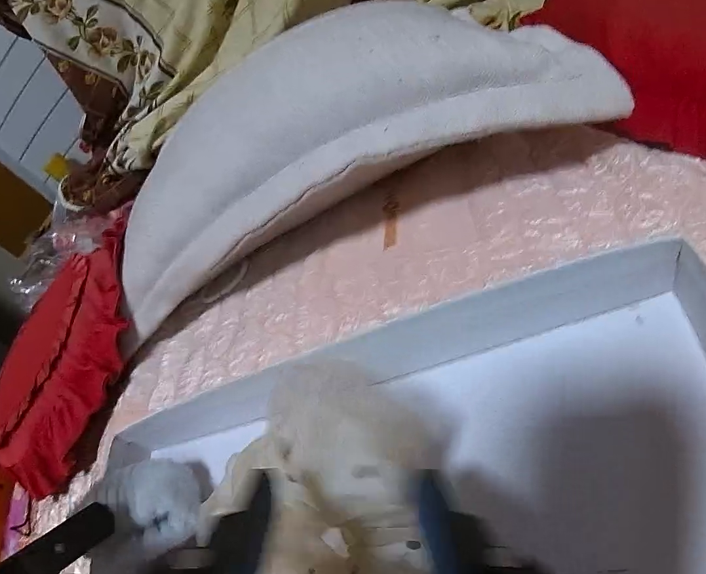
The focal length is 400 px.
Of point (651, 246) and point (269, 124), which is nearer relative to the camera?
point (651, 246)

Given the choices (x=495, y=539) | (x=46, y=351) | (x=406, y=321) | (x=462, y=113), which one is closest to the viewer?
(x=495, y=539)

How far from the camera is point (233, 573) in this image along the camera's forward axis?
66 mm

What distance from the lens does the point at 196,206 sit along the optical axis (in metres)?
0.259

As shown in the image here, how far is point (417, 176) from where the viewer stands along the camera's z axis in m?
0.276

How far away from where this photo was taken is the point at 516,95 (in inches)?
7.13

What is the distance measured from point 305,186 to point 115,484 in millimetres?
206

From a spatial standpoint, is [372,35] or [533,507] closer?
[533,507]

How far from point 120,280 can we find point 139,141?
18.84 inches

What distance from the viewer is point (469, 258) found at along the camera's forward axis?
207 millimetres

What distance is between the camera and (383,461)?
0.113m

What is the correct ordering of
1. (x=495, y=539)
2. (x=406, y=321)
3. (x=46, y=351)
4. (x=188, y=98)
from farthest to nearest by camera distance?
(x=188, y=98)
(x=46, y=351)
(x=406, y=321)
(x=495, y=539)

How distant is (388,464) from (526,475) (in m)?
0.057

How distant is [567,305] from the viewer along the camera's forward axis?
149 millimetres

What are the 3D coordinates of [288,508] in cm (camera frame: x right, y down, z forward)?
(-2.4, 8.1, 13.3)

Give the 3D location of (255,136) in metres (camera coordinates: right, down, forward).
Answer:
(-0.059, -0.097, 0.237)

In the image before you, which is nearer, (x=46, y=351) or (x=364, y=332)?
(x=364, y=332)

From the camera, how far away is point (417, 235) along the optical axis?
238 mm

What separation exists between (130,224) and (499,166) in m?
0.293

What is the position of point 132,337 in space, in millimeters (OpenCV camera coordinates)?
(-183, 34, 299)

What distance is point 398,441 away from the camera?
119mm

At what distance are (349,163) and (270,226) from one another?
0.065 meters

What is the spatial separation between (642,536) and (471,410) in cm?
8.6
